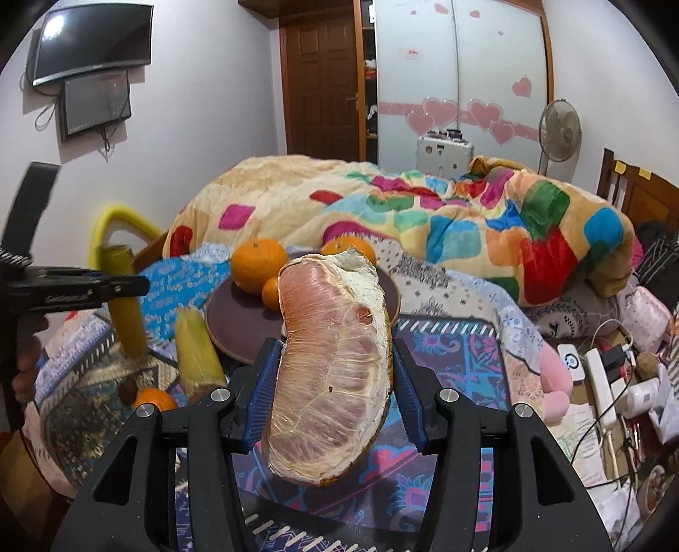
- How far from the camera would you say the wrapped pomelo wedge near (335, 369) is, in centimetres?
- Approximately 10.2 cm
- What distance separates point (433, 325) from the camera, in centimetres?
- Approximately 23.8 cm
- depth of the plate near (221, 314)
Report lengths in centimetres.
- Approximately 25.0 cm
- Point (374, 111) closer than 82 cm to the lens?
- No
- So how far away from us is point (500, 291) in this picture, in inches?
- Approximately 16.2 in
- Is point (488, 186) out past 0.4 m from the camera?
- Yes
